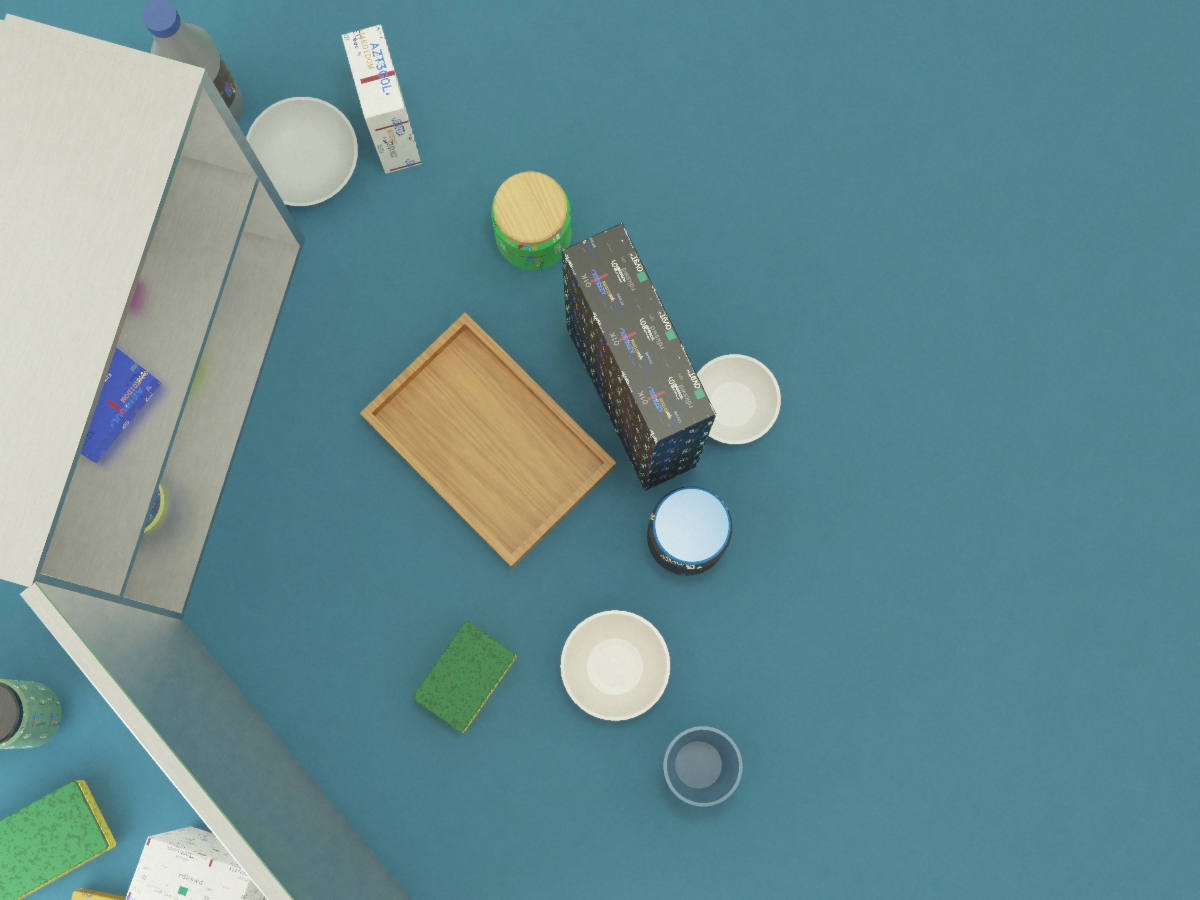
[INFO] range the box @ x=381, y=98 to the bowl @ x=615, y=665: 2 ft
[INFO] the bowl @ x=615, y=665 or pixel x=5, y=538 farther away: the bowl @ x=615, y=665
[INFO] the box @ x=381, y=98 camera range: 5 ft
